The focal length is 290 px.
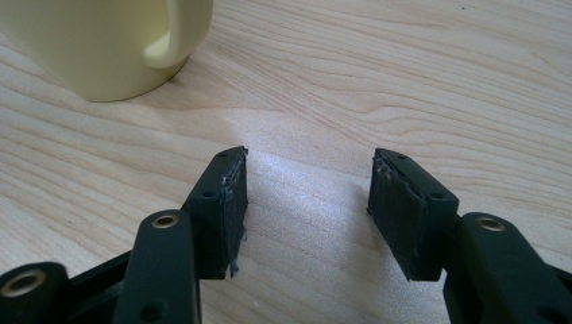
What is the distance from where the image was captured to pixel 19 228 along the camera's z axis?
0.341ft

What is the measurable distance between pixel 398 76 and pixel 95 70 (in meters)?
0.133

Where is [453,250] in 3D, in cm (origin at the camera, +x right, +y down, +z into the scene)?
(3.9, 2.0, 6.7)

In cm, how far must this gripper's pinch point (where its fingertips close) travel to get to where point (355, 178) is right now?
1.9

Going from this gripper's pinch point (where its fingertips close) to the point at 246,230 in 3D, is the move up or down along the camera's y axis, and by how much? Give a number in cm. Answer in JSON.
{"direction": "down", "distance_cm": 1.8}

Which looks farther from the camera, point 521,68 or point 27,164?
point 521,68

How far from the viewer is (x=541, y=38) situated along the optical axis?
15.7 cm

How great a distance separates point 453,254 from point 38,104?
0.562 ft

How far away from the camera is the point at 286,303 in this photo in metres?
0.093

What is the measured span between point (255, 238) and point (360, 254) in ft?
0.121

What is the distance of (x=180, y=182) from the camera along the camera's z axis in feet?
0.372

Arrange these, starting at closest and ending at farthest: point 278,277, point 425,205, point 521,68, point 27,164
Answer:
point 425,205 < point 278,277 < point 27,164 < point 521,68

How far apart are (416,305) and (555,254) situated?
54 mm

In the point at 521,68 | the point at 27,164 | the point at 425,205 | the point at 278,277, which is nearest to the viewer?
the point at 425,205

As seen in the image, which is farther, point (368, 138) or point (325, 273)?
point (368, 138)

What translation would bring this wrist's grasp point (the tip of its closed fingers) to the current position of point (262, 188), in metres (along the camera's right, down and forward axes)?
(-0.018, 0.004, 0.000)

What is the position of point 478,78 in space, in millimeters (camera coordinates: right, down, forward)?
(94, -40, 142)

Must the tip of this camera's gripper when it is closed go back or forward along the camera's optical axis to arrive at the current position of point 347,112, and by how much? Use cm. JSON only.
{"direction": "forward", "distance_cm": 1.8}

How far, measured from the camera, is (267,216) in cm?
10.7

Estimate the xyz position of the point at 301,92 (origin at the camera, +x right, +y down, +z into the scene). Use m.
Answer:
(0.007, -0.032, 0.137)

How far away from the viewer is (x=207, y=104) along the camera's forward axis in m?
0.133

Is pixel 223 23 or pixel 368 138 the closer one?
pixel 368 138

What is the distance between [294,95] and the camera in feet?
0.445

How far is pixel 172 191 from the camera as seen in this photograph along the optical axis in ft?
0.366

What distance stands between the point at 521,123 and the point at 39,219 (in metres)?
0.199

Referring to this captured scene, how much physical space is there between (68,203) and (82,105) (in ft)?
0.157

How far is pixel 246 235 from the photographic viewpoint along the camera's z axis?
4.07 inches
